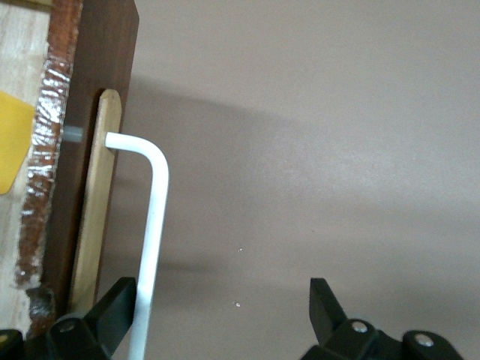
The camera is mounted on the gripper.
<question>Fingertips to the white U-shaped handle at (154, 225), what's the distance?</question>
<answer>6.2 cm.</answer>
